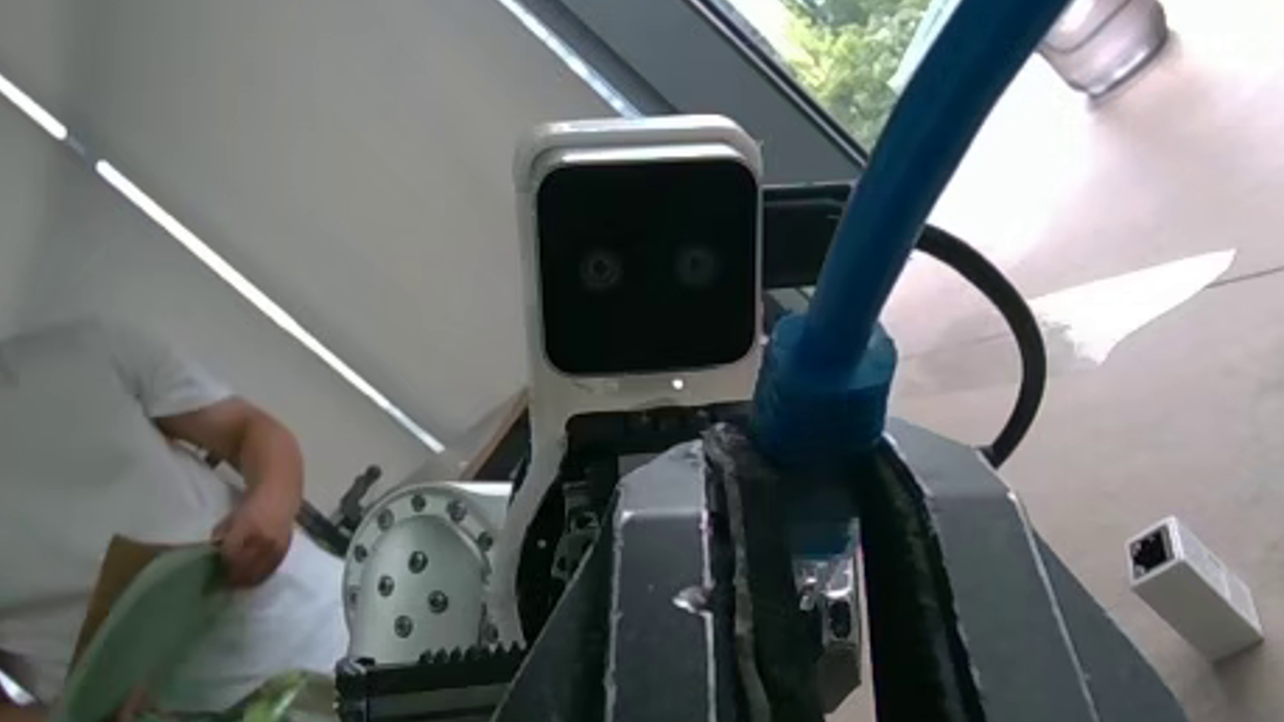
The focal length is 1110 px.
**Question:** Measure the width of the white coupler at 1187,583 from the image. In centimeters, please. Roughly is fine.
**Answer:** approx. 2cm

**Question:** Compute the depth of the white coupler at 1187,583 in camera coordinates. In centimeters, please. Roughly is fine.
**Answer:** approx. 29cm

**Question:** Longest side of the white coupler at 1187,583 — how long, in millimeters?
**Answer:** approx. 39mm

